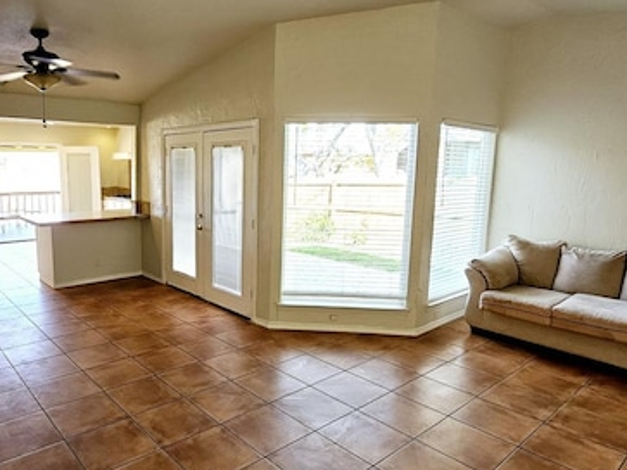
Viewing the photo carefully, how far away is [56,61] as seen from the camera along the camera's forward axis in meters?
3.16

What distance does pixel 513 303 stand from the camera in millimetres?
4260

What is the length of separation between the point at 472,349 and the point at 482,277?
0.67 metres

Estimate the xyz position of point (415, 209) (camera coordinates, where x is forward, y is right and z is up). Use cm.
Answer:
(433, 85, 22)

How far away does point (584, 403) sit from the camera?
348 centimetres

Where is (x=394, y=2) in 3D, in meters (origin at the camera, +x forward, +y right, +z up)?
(3.90, 0.61, 1.88)

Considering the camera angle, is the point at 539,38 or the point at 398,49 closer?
the point at 398,49

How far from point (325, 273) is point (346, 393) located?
4.49 ft

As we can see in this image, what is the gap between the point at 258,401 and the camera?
307 cm

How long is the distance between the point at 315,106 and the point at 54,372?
10.0 feet

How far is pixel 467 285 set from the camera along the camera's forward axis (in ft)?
17.1

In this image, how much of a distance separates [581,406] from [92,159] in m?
8.85

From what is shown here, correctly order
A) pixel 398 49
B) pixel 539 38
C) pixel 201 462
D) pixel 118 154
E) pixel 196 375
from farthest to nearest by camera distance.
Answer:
pixel 118 154 > pixel 539 38 > pixel 398 49 > pixel 196 375 > pixel 201 462

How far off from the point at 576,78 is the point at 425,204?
1.85m

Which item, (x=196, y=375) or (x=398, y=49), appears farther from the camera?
(x=398, y=49)

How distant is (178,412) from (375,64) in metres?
3.15

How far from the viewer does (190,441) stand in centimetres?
256

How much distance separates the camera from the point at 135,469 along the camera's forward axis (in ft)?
7.49

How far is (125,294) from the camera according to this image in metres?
5.35

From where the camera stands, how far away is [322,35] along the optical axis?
4.07 m

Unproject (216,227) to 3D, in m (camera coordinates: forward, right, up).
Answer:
(5.00, -1.10, 0.09)

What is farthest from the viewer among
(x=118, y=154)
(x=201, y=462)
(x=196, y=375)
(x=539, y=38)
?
(x=118, y=154)

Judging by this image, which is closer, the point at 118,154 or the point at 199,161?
the point at 199,161
